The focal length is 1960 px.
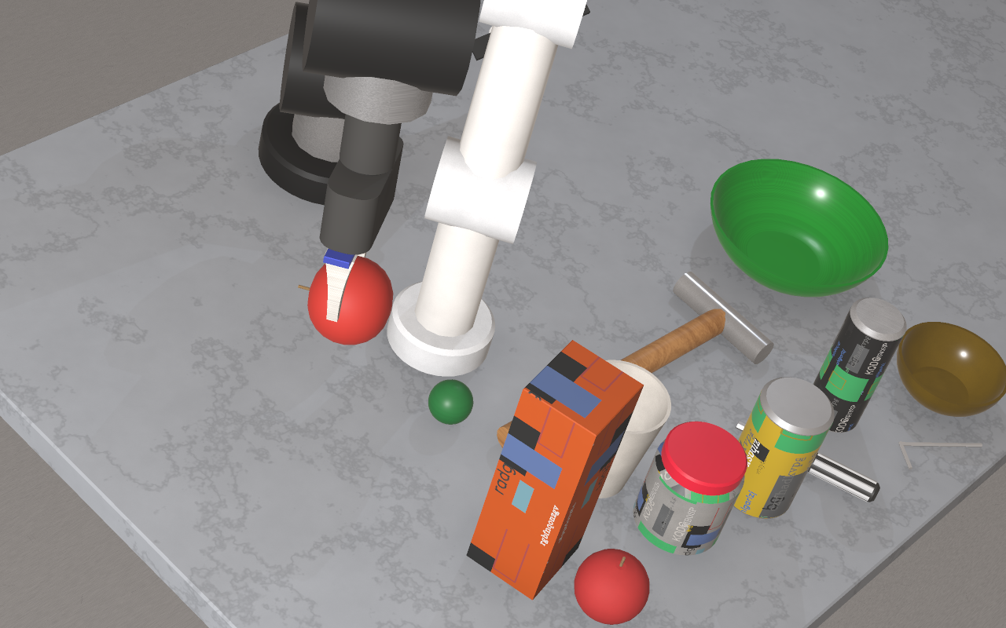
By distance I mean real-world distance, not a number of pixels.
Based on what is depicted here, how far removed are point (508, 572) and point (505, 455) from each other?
126 mm

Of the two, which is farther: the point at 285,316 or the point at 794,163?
the point at 794,163

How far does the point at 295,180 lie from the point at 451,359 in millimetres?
260

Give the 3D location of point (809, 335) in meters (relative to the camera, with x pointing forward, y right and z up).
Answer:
(1.915, 0.300, -0.021)

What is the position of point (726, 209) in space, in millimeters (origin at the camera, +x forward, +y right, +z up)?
(1983, 226, 106)

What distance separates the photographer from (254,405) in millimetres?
1693

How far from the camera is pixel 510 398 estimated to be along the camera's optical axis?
176.6 cm

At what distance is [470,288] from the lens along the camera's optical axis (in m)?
1.714

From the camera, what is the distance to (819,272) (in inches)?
77.93

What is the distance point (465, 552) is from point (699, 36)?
0.829 m

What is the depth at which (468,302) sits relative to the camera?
1729 mm

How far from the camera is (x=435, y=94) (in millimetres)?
2049

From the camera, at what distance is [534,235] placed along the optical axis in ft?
6.325

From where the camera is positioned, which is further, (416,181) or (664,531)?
(416,181)

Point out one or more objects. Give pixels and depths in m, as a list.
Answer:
- hex key [932,444]: 1.842 m
- box [552,468]: 1.512 m

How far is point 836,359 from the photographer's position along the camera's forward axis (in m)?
1.776

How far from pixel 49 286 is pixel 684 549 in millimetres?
605

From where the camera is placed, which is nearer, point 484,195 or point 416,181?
point 484,195
